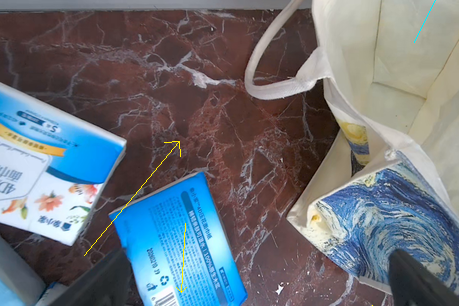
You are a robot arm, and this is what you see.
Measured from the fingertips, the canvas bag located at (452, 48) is 44.2cm away.
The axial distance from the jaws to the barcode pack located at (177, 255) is 9.8cm.
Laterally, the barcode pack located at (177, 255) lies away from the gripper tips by 7.8cm to the left.
